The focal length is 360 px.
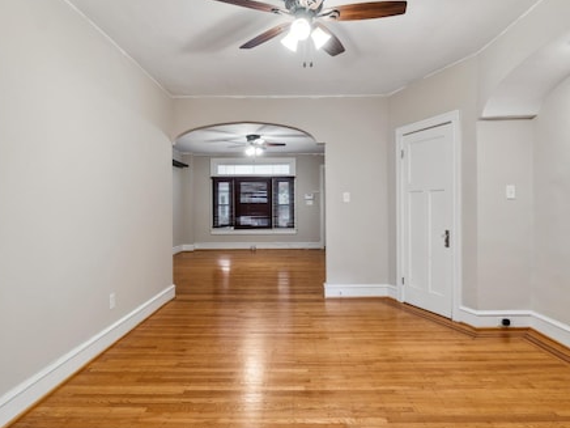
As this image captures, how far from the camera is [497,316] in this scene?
3394 millimetres

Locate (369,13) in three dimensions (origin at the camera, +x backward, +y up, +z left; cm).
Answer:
(-215, 122, -52)

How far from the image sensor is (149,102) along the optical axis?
12.8ft

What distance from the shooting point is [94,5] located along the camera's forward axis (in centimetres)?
257

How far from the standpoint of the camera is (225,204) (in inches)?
390

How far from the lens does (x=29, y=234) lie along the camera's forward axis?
7.15 feet

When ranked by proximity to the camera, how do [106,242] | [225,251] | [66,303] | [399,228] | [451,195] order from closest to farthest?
[66,303]
[106,242]
[451,195]
[399,228]
[225,251]

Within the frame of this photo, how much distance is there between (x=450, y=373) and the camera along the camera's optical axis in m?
2.56

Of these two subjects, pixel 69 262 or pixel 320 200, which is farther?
pixel 320 200

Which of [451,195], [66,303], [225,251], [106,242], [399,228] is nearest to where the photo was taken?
[66,303]

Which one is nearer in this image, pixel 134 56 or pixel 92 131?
pixel 92 131

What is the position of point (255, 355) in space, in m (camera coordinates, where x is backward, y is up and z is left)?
(-2.95, -1.16, 0.24)

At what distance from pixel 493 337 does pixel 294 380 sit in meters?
1.97

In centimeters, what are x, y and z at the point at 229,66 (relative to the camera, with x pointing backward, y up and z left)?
(-357, 147, 55)

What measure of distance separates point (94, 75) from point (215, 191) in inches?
277

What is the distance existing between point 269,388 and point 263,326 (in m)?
1.24

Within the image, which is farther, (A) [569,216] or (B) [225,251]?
(B) [225,251]

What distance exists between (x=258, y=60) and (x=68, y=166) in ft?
6.28

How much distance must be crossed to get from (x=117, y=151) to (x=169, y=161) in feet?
4.36

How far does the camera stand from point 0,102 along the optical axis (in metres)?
1.98

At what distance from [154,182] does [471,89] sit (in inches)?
137

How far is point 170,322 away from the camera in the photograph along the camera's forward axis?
381cm

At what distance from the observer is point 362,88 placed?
4.25m
